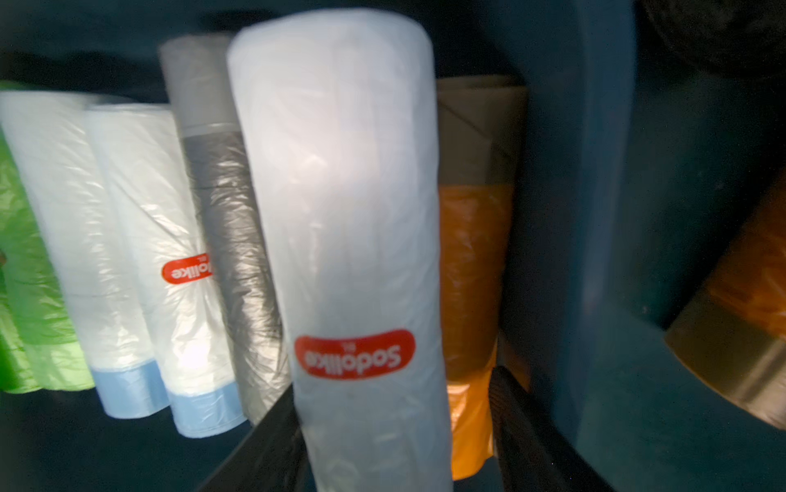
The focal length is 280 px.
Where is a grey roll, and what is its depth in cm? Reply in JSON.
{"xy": [192, 57], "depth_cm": 9.3}
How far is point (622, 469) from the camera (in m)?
0.162
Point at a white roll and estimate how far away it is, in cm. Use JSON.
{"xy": [132, 134], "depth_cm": 10.3}
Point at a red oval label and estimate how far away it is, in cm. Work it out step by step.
Location: (380, 354)
Edges: (298, 360), (415, 351)
Apparent span = √((415 − 298)² + (360 − 351)²) = 117 px
True span ≈ 2.7 cm
Depth = focal length × true span ÷ apparent span = 280 × 2.7 ÷ 117 = 6.5 cm
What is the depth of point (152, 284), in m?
0.116
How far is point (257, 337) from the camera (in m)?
0.116
